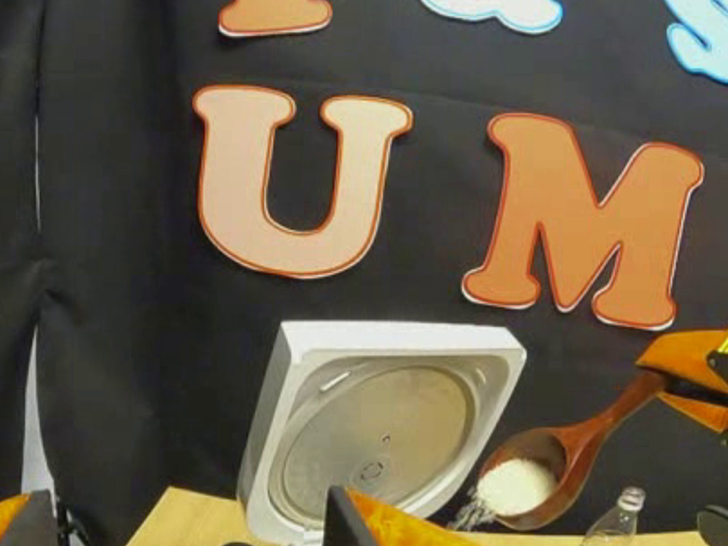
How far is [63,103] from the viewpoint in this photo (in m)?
0.84

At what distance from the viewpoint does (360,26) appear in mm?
817

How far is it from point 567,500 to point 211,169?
725 mm

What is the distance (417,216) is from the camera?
83.9 centimetres

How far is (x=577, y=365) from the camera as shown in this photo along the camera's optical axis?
0.85m

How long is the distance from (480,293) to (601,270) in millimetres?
198

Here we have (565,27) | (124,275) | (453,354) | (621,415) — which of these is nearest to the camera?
(621,415)

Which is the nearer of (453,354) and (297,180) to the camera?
(453,354)

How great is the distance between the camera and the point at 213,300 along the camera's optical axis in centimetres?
89.6

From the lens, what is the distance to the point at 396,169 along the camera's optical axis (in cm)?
83.3

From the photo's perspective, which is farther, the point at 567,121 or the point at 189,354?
the point at 189,354

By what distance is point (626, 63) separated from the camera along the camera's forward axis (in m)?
0.80

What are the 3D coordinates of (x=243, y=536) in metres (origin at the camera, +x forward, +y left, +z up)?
(0.740, 0.149, -0.433)

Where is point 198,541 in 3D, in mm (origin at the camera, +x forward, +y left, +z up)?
(698, 204, -429)

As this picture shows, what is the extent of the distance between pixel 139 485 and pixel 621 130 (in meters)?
1.11

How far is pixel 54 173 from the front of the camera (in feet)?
2.82

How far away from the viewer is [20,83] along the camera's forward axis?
77.9 centimetres

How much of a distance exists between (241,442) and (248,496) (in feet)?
1.67

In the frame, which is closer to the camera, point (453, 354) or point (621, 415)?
point (621, 415)

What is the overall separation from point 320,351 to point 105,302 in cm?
66.1

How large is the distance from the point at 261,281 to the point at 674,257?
0.67 meters

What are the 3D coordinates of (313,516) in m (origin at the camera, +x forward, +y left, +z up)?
(0.479, 0.032, -0.249)

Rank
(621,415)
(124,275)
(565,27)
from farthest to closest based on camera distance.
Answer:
(124,275)
(565,27)
(621,415)
